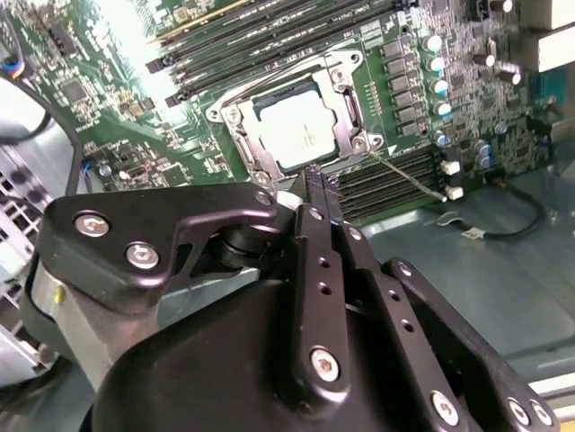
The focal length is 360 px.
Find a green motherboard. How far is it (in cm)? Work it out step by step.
Location: (181, 92)
Edges: (61, 111), (533, 111)
Apparent size = 533 - 61 = 472 px
Real size ~ 30.6 cm
Distance = focal length * real size / apparent size = 360 * 30.6 / 472 = 23.3 cm
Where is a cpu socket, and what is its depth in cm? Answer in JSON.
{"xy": [294, 117], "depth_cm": 22.3}
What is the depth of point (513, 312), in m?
0.18
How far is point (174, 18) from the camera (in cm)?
20.0
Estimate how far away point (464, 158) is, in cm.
24.9
